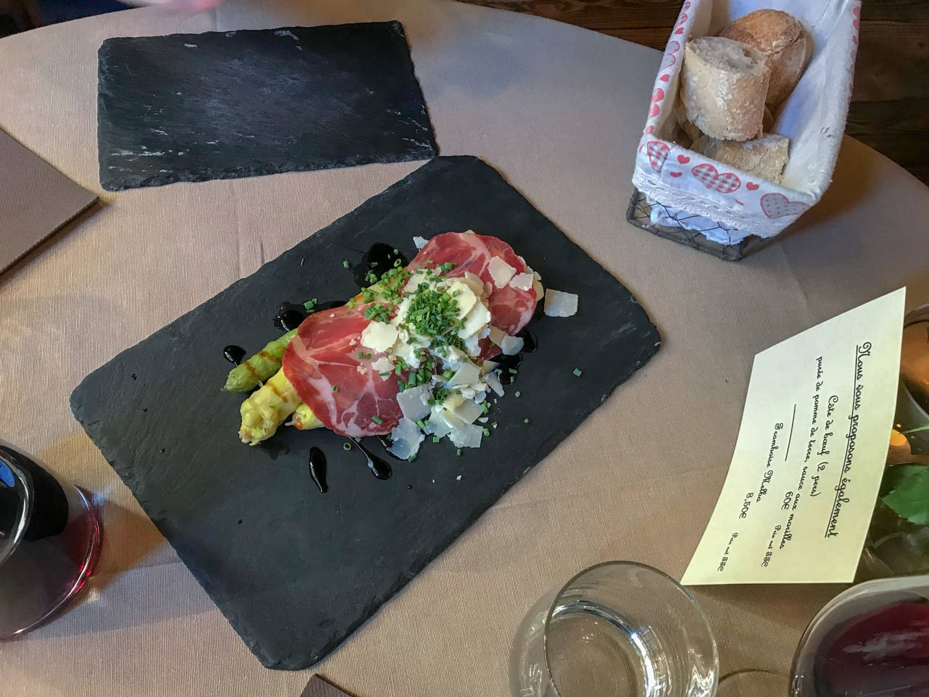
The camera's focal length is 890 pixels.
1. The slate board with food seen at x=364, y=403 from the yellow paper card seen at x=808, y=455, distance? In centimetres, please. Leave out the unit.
23.1
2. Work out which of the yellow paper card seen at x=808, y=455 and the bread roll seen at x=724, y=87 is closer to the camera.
yellow paper card
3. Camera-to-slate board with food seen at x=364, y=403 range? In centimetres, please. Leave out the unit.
49.3
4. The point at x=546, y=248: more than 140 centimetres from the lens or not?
No
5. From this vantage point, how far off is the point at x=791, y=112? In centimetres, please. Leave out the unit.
52.7
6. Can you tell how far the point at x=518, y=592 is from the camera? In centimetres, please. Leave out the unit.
45.3
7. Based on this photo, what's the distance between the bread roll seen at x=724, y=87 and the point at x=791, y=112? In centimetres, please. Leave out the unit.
6.7
